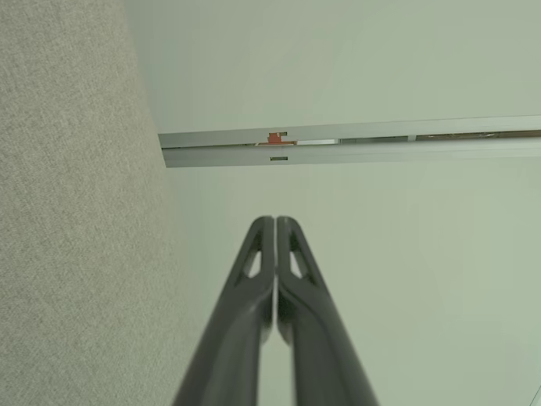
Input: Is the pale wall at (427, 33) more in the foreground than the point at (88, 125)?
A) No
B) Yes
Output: A)
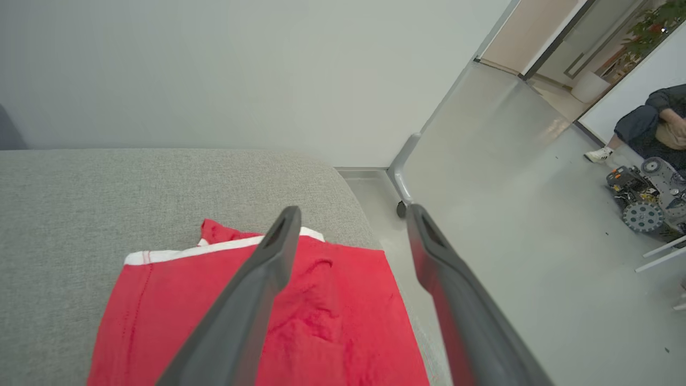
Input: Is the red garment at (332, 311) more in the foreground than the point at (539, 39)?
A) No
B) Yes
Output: B)
